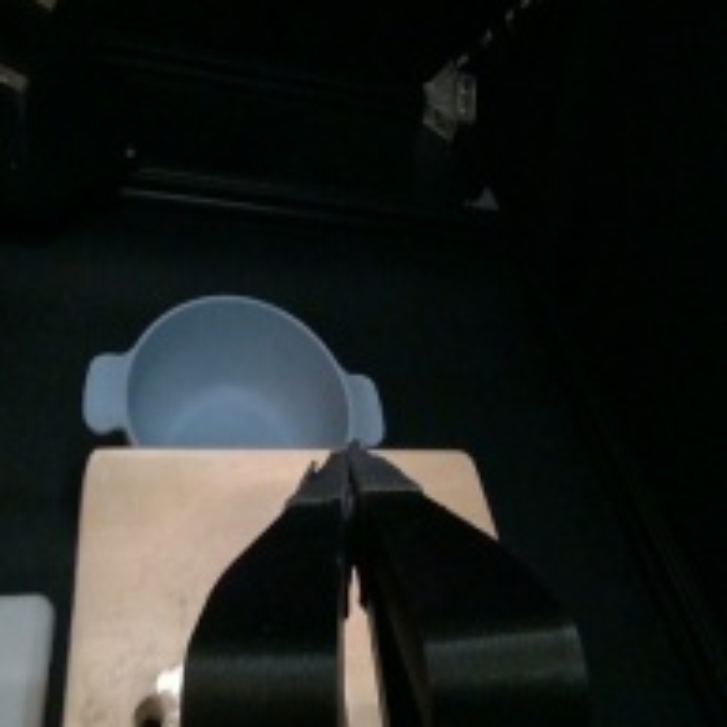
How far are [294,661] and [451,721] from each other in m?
0.020

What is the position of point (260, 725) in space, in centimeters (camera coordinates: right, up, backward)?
(-1.3, -3.3, -6.9)

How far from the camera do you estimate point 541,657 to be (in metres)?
0.072

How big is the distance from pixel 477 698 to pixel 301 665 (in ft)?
0.071

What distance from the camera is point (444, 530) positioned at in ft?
0.316

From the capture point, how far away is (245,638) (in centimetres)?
7.2

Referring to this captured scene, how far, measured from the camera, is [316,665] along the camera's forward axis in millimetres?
70

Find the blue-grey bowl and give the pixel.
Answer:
(241, 391)

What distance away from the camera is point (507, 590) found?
3.20 inches

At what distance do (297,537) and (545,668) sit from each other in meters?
0.040

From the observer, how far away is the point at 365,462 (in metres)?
0.125

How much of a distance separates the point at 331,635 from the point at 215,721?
0.053 feet

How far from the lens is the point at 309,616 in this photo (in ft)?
0.250

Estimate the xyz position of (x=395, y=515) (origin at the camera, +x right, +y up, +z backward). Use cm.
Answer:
(0.5, -2.0, -10.2)

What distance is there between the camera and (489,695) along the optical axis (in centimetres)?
7.1
